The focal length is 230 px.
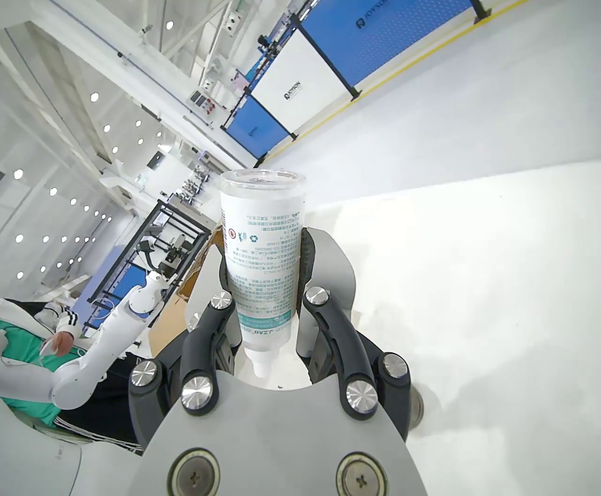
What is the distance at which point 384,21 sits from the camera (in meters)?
2.075

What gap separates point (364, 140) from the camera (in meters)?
2.126

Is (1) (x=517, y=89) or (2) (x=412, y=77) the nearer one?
(1) (x=517, y=89)

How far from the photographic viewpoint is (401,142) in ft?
5.452

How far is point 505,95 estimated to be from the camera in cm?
114.2

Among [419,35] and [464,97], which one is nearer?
[464,97]

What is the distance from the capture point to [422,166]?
1.369 m

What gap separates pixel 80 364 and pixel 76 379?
0.135 ft

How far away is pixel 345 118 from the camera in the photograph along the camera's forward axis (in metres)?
2.811

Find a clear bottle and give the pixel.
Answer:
(264, 244)

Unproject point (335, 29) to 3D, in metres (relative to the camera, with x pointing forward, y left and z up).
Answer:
(2.352, -0.520, 2.338)

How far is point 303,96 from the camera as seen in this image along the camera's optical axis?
3374mm

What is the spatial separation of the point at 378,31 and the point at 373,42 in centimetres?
11.6

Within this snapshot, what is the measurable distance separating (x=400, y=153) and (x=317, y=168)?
3.752 feet

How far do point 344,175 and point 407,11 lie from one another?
1712 millimetres

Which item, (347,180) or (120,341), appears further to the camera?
(347,180)

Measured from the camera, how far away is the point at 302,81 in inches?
123.97

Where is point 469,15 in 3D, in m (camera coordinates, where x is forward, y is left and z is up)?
(1.725, -1.623, 2.017)
